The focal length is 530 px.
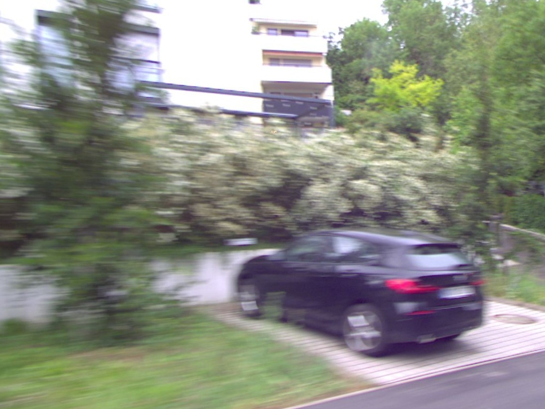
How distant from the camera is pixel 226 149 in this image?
9877 millimetres

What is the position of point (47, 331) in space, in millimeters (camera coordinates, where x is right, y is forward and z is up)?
(-2723, 6955, -1513)

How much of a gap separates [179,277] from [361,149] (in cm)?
486

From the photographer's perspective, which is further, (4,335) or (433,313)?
(4,335)

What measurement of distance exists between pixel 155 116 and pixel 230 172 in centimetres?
159

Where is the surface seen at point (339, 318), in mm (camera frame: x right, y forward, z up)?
(842, 6560, -1371)

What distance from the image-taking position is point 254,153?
10213mm

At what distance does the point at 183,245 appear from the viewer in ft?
32.7

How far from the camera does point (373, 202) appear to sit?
1117cm

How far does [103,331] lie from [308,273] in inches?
109

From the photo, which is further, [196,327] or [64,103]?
[196,327]

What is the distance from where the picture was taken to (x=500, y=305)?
918 cm

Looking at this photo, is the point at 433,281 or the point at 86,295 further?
the point at 86,295

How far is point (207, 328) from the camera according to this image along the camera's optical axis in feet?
23.9

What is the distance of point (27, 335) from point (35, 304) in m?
0.62

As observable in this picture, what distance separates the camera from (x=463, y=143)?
13866mm

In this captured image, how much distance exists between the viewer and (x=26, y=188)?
7.06 m

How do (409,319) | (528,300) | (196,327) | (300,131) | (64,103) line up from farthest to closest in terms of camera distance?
(300,131) → (528,300) → (196,327) → (64,103) → (409,319)

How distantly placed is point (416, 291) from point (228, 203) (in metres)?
4.86

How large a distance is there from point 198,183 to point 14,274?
127 inches

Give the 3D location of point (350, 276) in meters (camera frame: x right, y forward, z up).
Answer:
(0.96, 6.44, -0.85)

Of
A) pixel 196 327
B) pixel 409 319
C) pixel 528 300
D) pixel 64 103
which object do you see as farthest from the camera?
pixel 528 300

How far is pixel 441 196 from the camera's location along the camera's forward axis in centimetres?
1199
